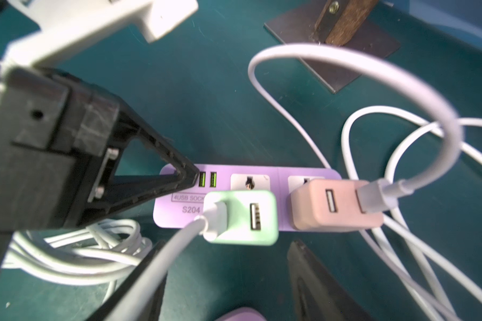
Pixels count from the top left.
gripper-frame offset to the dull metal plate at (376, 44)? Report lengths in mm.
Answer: 218 to the right, 100 up and 245 forward
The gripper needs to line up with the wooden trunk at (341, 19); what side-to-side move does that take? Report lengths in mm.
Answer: 136 to the right
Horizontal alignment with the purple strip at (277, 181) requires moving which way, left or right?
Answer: right
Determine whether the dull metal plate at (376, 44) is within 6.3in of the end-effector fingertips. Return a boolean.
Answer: False
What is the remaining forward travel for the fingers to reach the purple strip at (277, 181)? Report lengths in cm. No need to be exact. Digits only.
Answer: 7
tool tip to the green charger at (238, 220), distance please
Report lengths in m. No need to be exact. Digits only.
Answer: 0.02
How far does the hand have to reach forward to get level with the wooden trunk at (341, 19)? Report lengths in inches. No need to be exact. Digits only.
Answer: 8
